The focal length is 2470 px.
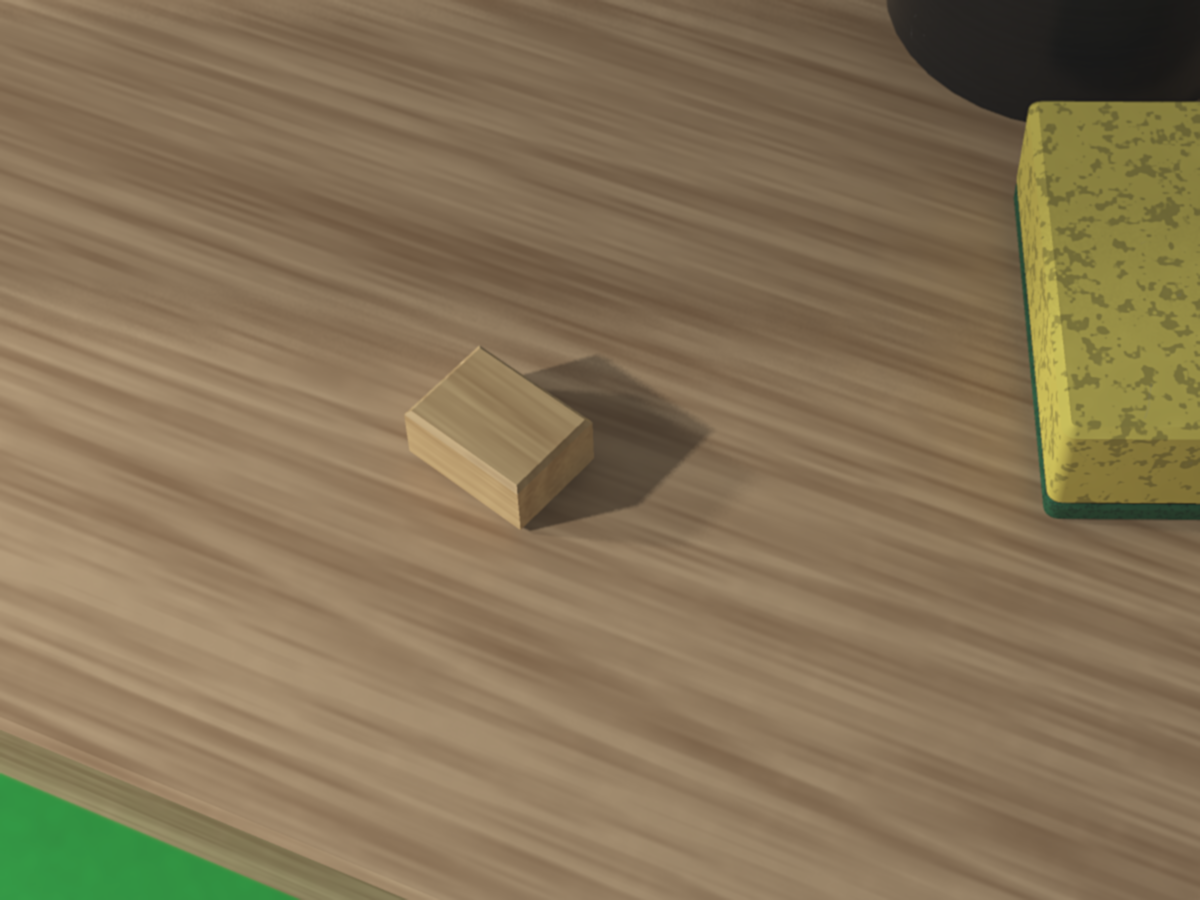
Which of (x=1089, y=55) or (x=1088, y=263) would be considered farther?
(x=1089, y=55)

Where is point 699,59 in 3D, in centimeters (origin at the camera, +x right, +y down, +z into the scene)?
(2.7, -10.5, 66.4)

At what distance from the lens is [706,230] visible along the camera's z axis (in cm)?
63.0

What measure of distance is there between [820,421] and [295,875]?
0.165 metres

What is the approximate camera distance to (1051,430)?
1.857ft

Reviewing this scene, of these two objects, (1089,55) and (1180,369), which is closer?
(1180,369)

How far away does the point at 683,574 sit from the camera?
1.874 ft

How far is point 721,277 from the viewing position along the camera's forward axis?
0.621 meters

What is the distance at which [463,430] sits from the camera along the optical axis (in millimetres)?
575

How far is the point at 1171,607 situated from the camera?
1.848 ft

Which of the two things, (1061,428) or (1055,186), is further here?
(1055,186)

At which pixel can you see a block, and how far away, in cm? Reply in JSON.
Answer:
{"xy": [500, 436], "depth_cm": 57.3}

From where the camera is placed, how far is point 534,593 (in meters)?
0.569

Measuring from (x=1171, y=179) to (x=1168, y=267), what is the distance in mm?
27

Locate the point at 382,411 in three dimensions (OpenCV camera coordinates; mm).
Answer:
(-53, -9, 600)

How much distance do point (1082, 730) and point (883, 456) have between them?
0.275ft

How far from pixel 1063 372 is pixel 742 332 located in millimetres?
88

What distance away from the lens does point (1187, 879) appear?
0.525 metres
